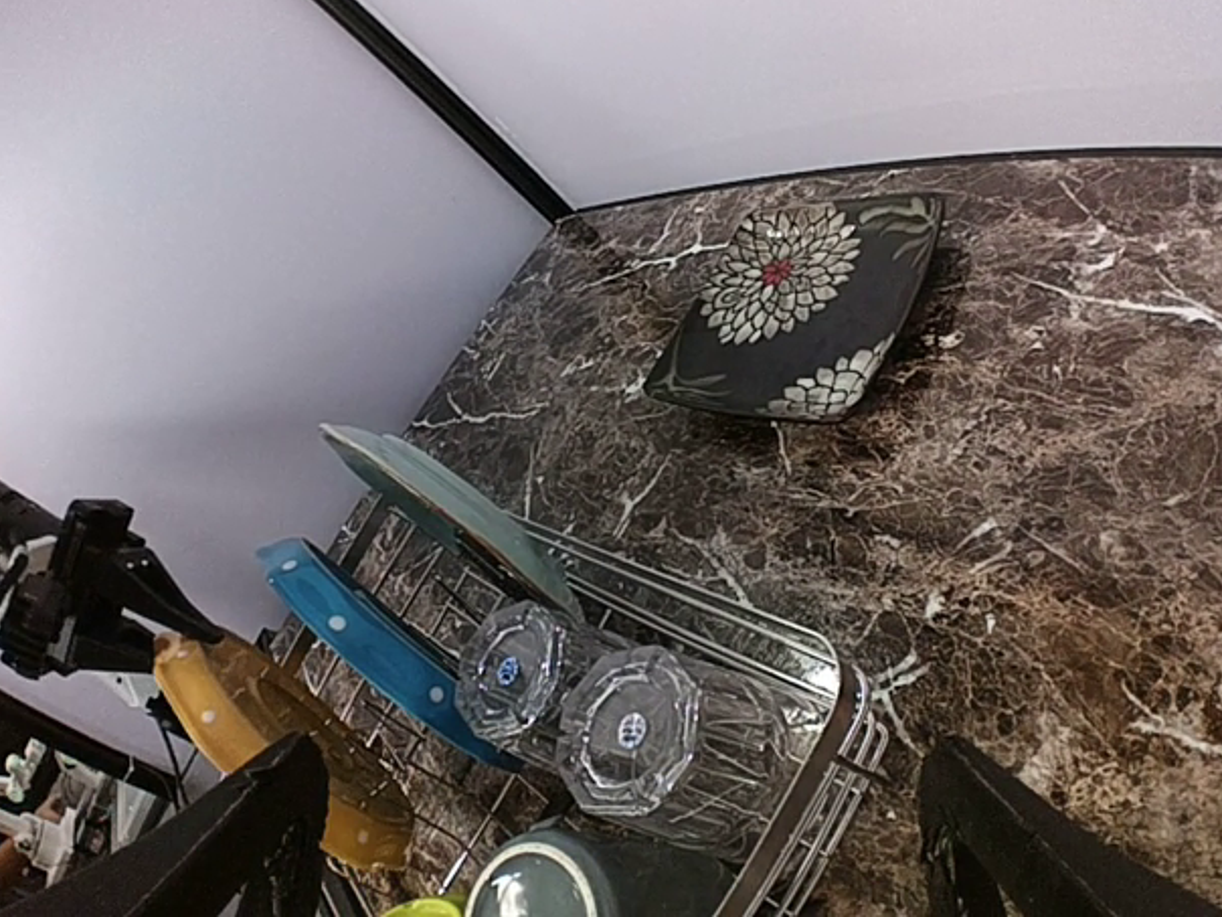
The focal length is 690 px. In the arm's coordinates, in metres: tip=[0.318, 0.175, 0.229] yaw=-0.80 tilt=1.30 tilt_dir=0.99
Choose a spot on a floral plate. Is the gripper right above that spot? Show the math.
Floral plate: pixel (796, 318)
Spot straight below the gripper: (966, 869)
Gap right in the image ≈ -0.013 m
Gap up in the image ≈ 0.358 m
Image right, in the arm's axes = (cos(yaw), sin(yaw)) = (cos(-0.80), sin(-0.80)) = (0.697, -0.717)
Image up, in the arm's axes = (-sin(yaw), cos(yaw)) = (0.717, 0.697)
Move = gap right * image right + gap up * image up = -0.013 * (0.697, -0.717) + 0.358 * (0.717, 0.697) = (0.248, 0.259) m
Target = tip + move = (0.318, 0.175) + (0.248, 0.259) = (0.566, 0.434) m
Distance to move = sqrt(0.248^2 + 0.259^2) = 0.359 m
Lined up (within 0.02 m)? 0.359 >= 0.02, so no
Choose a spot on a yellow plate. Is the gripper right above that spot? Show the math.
Yellow plate: pixel (229, 695)
Spot straight below the gripper: (966, 869)
Gap right in the image ≈ -0.271 m
Gap up in the image ≈ 0.082 m
Image right, in the arm's axes = (cos(yaw), sin(yaw)) = (cos(-0.80), sin(-0.80)) = (0.697, -0.717)
Image up, in the arm's axes = (-sin(yaw), cos(yaw)) = (0.717, 0.697)
Move = gap right * image right + gap up * image up = -0.271 * (0.697, -0.717) + 0.082 * (0.717, 0.697) = (-0.130, 0.251) m
Target = tip + move = (0.318, 0.175) + (-0.130, 0.251) = (0.188, 0.426) m
Distance to move = sqrt((-0.130)^2 + 0.251^2) = 0.283 m
Lined up (within 0.02 m)? 0.283 >= 0.02, so no
